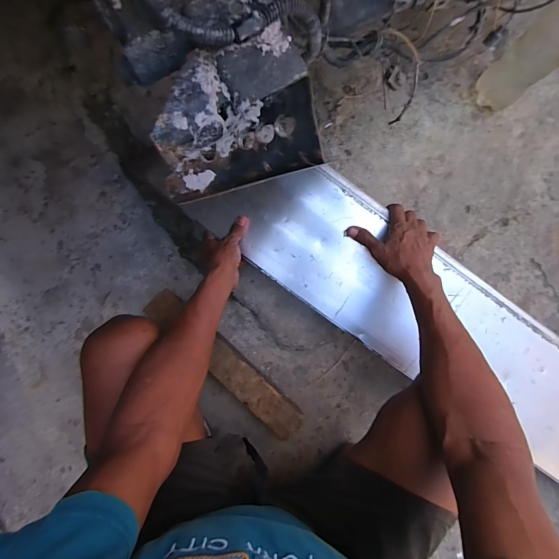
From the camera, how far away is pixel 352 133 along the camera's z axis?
0.686 metres

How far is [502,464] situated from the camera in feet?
0.987

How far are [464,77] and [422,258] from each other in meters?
0.508

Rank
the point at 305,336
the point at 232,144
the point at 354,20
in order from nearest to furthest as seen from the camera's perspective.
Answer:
the point at 232,144
the point at 354,20
the point at 305,336

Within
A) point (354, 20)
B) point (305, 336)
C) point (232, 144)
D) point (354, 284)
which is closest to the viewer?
point (232, 144)

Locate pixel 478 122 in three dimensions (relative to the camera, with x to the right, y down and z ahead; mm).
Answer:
(445, -351, 707)

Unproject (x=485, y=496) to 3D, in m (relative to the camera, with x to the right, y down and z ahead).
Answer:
(0.190, 0.201, 0.293)

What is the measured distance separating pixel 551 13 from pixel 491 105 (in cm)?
19.5

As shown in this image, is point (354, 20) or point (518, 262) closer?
point (354, 20)

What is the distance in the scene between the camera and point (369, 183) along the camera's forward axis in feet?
2.251

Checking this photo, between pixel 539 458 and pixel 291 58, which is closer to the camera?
pixel 291 58

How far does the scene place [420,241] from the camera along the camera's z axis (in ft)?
1.668

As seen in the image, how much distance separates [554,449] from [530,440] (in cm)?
4.7

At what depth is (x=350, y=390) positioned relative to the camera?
70.9cm

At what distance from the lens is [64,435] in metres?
0.685

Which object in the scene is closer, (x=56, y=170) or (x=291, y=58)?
(x=291, y=58)

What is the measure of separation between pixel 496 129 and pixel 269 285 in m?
0.617

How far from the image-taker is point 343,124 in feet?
2.254

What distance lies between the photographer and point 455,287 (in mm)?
560

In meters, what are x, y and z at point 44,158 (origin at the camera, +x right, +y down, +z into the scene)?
(-0.500, -0.257, 0.673)

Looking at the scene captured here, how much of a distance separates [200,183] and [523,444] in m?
0.410

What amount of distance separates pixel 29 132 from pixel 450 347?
2.936 feet

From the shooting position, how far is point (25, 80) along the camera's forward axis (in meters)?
0.678
